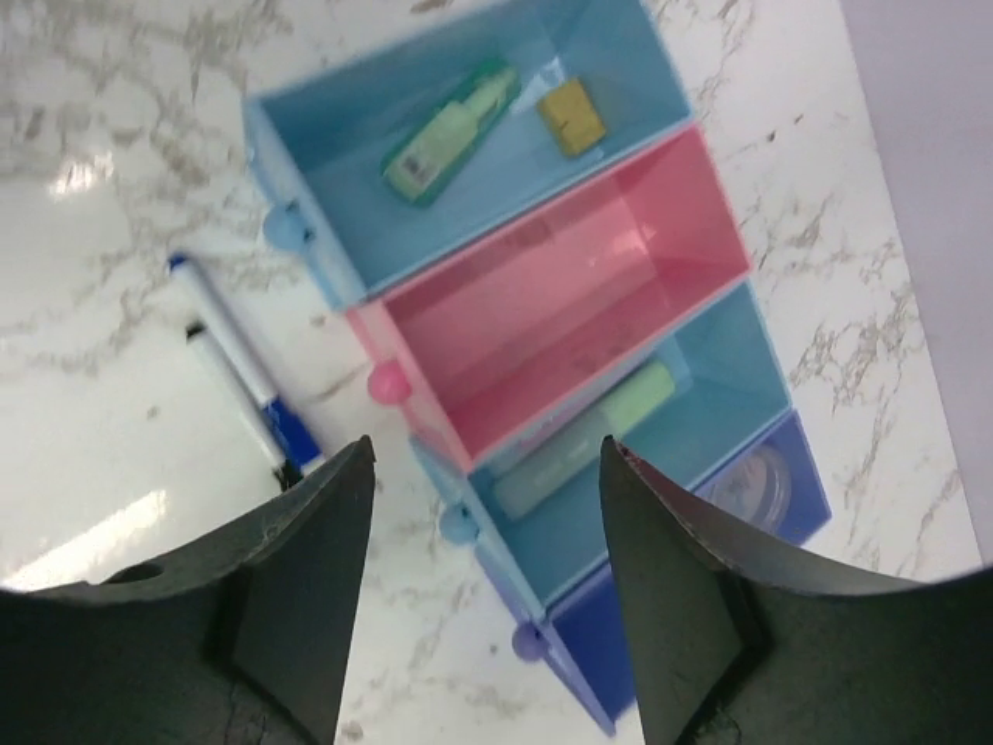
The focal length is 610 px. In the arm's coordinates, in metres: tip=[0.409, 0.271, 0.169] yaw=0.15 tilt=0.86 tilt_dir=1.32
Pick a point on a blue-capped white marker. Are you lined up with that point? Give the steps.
Blue-capped white marker: pixel (284, 422)
Spot straight below the gripper: (371, 400)
Gap right in the picture ~ -0.033 m
Gap up in the picture ~ -0.012 m
Picture right, in the arm's axes = (cos(yaw), sin(yaw)) = (cos(0.15), sin(0.15)) = (0.989, 0.149)
Picture up, in the arm's axes = (-sin(yaw), cos(yaw)) = (-0.149, 0.989)
Move = gap right * picture right + gap up * picture up = -0.033 * (0.989, 0.149) + (-0.012) * (-0.149, 0.989) = (-0.031, -0.017) m
Target = tip + move = (0.409, 0.271) + (-0.031, -0.017) = (0.378, 0.254) m
Length of the move = sqrt((-0.031)**2 + (-0.017)**2) = 0.035 m
Lined up (within 0.02 m)? 0.035 >= 0.02, so no
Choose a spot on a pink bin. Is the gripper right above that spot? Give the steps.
Pink bin: pixel (481, 345)
Spot straight below the gripper: (371, 400)
Gap right in the picture ~ 0.064 m
Gap up in the picture ~ 0.020 m
Picture right, in the arm's axes = (cos(yaw), sin(yaw)) = (cos(0.15), sin(0.15)) = (0.989, 0.149)
Picture up, in the arm's axes = (-sin(yaw), cos(yaw)) = (-0.149, 0.989)
Move = gap right * picture right + gap up * picture up = 0.064 * (0.989, 0.149) + 0.020 * (-0.149, 0.989) = (0.060, 0.029) m
Target = tip + move = (0.409, 0.271) + (0.060, 0.029) = (0.469, 0.300) m
Length of the move = sqrt(0.060**2 + 0.029**2) = 0.067 m
Lined up (within 0.02 m)? 0.067 >= 0.02, so no
